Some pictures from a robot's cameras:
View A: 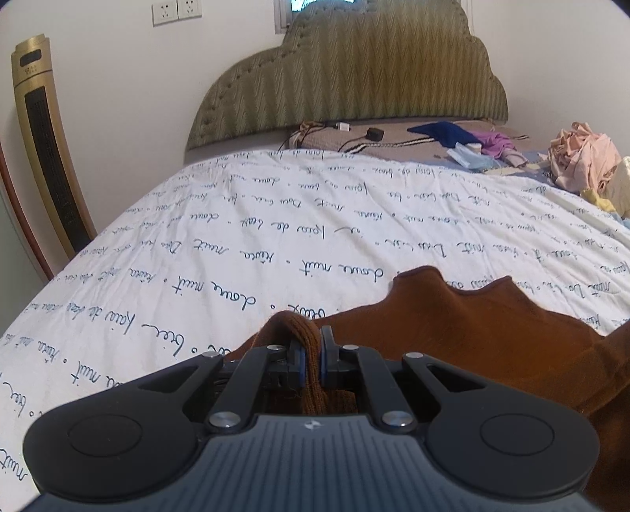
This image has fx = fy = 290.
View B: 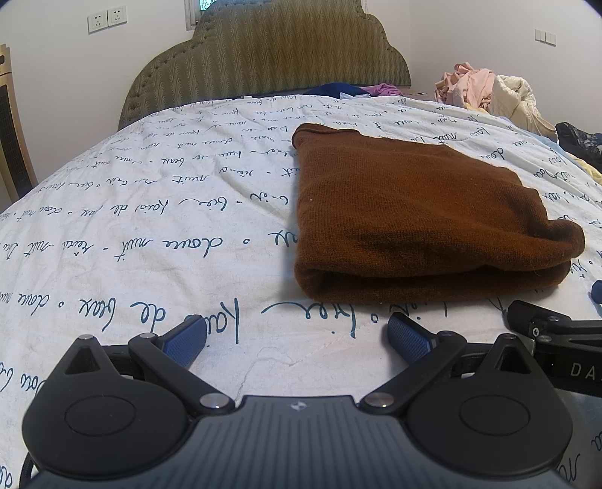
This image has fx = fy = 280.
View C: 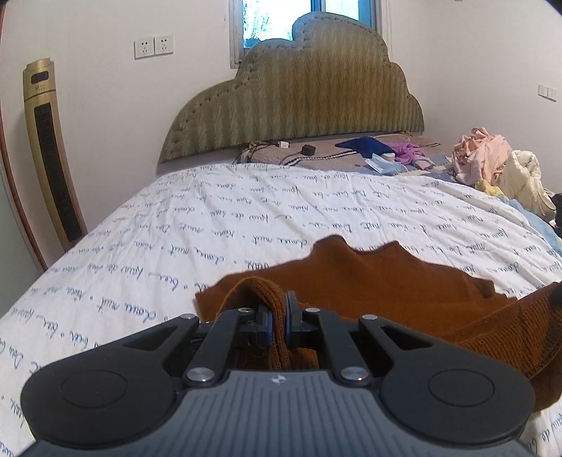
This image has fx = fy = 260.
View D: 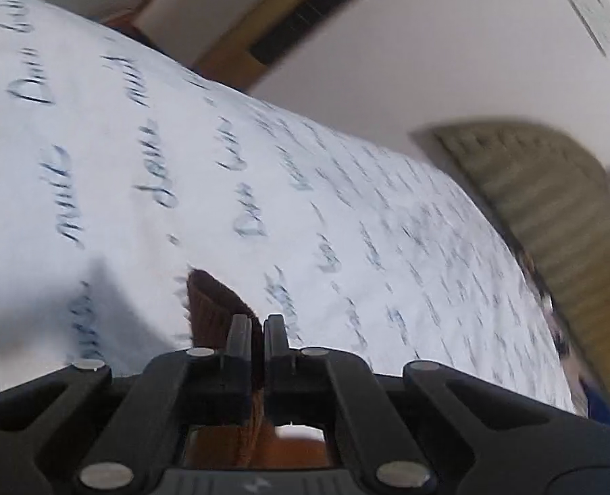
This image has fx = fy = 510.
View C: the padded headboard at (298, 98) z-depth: 1277 millimetres.
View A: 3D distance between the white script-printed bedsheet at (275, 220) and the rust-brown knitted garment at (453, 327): 264 millimetres.
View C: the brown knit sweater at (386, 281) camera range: 360 millimetres.
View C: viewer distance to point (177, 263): 377 millimetres.
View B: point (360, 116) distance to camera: 515 millimetres.
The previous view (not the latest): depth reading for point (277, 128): 1297 millimetres.
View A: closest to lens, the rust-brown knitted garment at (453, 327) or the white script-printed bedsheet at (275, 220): The rust-brown knitted garment.
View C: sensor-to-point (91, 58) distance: 704 millimetres.
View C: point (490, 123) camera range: 1435 millimetres.
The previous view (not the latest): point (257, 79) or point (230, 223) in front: Point (230, 223).
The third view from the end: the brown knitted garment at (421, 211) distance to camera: 153 millimetres.
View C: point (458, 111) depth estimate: 1683 millimetres.
